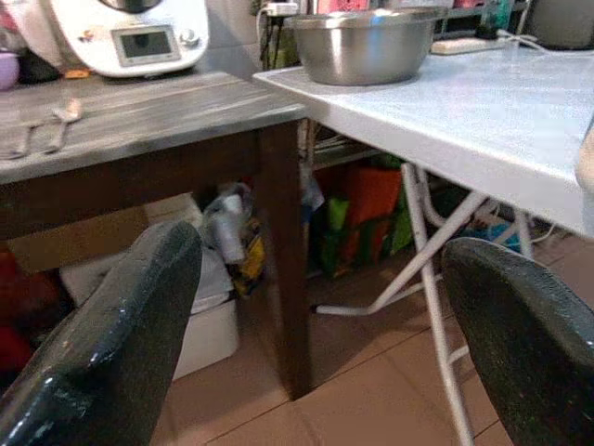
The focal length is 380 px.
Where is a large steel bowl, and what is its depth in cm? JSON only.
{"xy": [361, 45], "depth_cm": 59.6}
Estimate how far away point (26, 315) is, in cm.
96.6
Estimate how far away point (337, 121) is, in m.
0.562
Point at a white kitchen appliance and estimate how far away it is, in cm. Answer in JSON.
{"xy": [130, 32], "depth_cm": 77.1}
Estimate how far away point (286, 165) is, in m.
0.588
